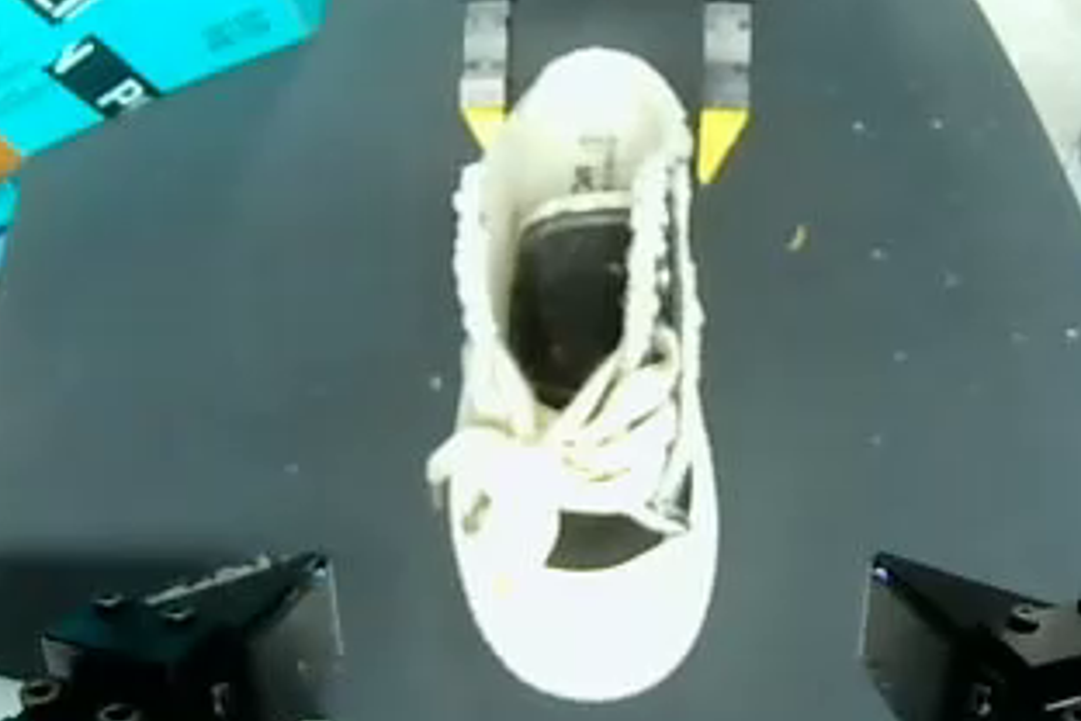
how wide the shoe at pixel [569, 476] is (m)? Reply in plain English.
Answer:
I'd say 0.074 m.
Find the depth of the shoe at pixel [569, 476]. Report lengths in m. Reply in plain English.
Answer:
It's about 0.216 m away.
